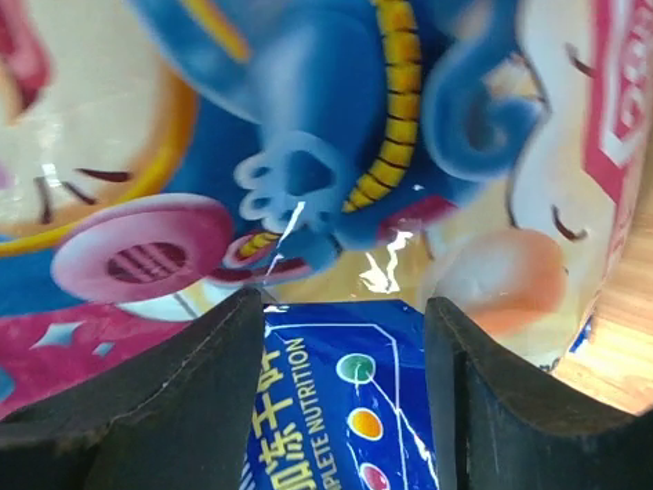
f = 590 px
- viewer distance to point column 387, row 264: 161 mm
- point column 505, row 123 z-depth: 145 mm
- point column 294, row 43 depth (from camera): 123 mm
- nearest pick (point column 220, row 187, point column 356, row 336): Point column 220, row 187
